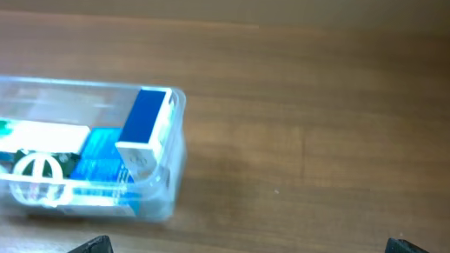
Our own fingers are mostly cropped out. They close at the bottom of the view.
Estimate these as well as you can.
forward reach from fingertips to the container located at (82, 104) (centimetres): 29.7
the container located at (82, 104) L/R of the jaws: left
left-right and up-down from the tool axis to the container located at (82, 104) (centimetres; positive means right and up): [-23.9, -3.4]
